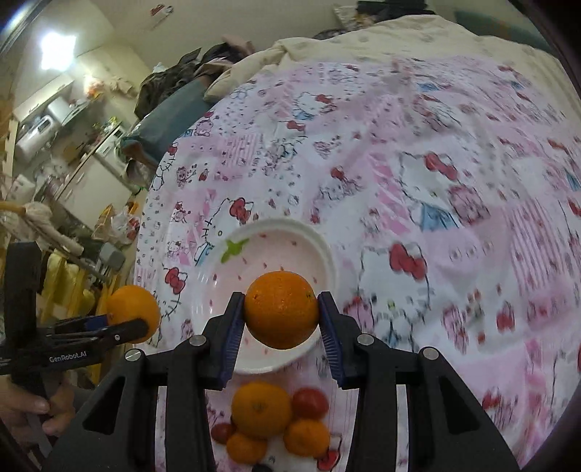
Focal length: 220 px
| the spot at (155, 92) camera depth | 0.627 m |
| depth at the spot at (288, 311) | 0.108 m |
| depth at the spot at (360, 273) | 0.226 m |
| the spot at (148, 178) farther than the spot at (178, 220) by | 0.315 m |
